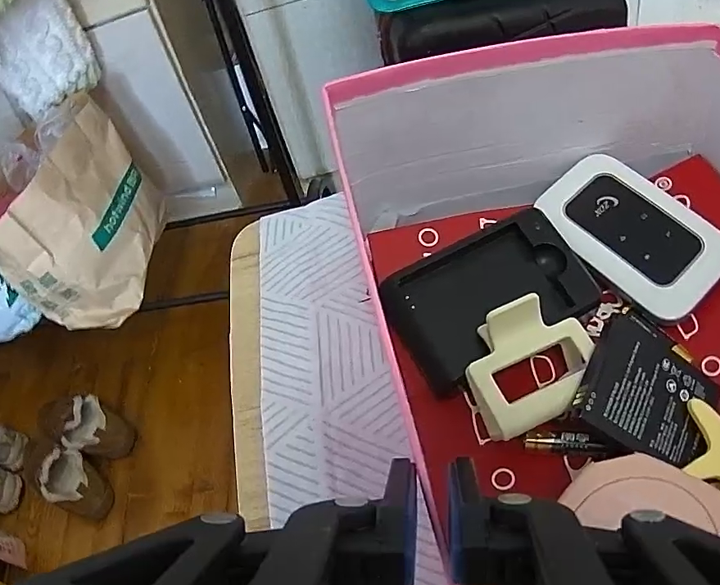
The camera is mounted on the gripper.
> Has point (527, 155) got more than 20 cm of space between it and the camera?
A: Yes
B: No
A
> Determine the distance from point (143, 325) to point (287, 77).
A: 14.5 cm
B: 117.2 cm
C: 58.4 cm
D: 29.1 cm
C
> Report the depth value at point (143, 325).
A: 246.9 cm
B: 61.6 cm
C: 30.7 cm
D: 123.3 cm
D
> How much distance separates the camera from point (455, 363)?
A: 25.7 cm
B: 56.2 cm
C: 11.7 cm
A
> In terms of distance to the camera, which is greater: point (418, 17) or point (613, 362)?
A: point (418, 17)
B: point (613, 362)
A
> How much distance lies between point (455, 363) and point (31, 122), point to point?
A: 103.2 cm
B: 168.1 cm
A
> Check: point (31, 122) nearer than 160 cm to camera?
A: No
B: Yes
B
